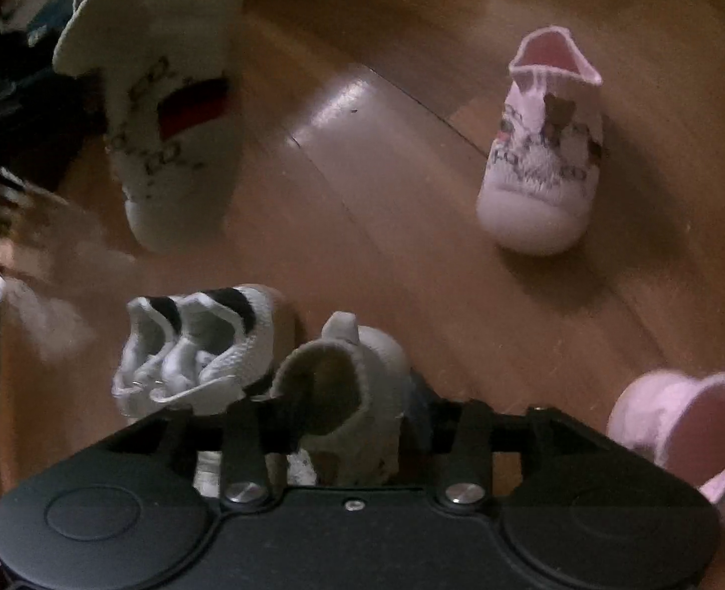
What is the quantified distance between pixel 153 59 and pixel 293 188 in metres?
0.206

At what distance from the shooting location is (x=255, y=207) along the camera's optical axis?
0.316 meters

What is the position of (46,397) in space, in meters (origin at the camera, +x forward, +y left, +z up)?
(0.459, 0.550, -0.172)

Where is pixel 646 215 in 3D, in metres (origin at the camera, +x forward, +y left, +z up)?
(0.179, -0.175, 0.051)

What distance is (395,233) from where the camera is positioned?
0.816ft

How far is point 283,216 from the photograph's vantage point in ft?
0.974

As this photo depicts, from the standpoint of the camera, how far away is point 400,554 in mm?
44

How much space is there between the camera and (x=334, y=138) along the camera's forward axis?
29.7 cm

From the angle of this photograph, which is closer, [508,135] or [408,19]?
[508,135]

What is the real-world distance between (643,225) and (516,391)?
0.427ft

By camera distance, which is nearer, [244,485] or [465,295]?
[244,485]

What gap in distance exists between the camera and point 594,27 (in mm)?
217

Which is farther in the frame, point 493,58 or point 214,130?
point 493,58

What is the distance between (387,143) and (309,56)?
0.185 meters

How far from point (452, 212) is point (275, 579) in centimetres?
22.8

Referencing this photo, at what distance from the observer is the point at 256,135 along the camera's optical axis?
346mm

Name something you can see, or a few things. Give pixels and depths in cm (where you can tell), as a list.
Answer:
- wood floor (403, 185): 25.6 cm
- pink shoe (544, 144): 16.9 cm
- grey shoe (354, 394)

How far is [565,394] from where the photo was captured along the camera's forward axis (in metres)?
0.178
